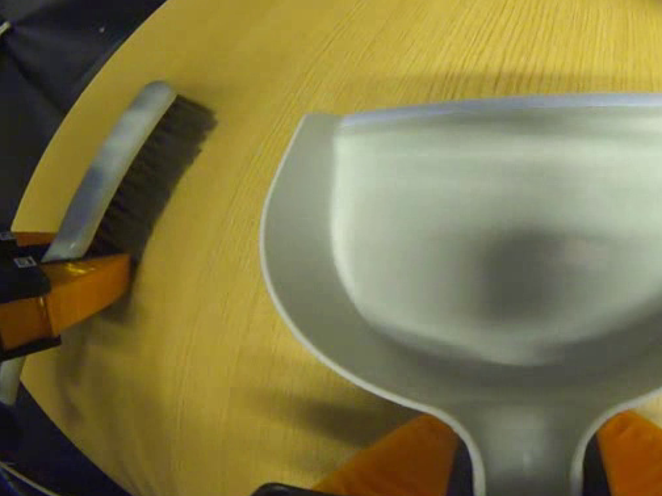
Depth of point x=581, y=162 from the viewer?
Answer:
14.9 centimetres
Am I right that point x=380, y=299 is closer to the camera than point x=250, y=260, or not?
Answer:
yes
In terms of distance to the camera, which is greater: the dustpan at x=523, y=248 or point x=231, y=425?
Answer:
point x=231, y=425
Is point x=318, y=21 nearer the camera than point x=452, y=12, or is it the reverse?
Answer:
point x=452, y=12
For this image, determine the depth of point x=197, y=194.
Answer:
27.5 centimetres
